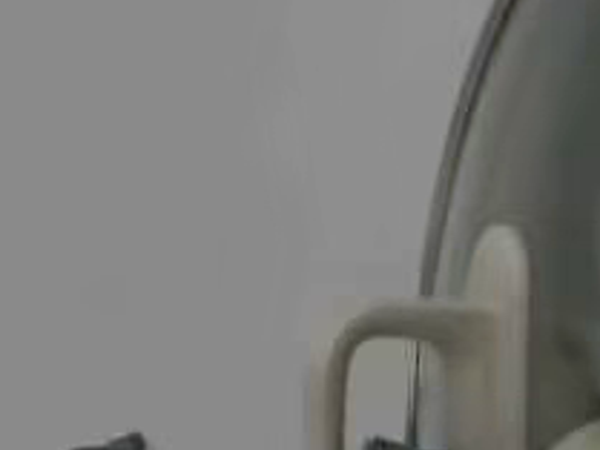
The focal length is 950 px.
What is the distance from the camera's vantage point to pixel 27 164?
1.663ft

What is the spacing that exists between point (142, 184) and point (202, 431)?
0.450 ft

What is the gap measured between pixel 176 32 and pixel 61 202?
4.48 inches

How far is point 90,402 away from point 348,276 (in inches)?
6.13

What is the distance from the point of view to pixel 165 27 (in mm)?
526

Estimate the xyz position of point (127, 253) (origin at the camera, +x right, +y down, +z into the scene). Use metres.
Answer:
(-0.094, 0.016, 0.509)

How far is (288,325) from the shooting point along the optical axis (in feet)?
1.694

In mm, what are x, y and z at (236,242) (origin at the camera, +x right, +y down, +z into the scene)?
(-36, 10, 518)

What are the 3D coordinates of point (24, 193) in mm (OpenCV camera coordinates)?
(-150, -17, 505)

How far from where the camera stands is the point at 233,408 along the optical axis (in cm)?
50.7

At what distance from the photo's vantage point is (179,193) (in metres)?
0.516

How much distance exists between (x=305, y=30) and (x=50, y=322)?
0.215 m

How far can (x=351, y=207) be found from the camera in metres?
0.529

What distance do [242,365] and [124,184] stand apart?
0.384ft

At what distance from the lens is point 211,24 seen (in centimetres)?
53.0

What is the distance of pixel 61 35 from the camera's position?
0.517 metres

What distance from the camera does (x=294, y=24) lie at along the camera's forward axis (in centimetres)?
53.7
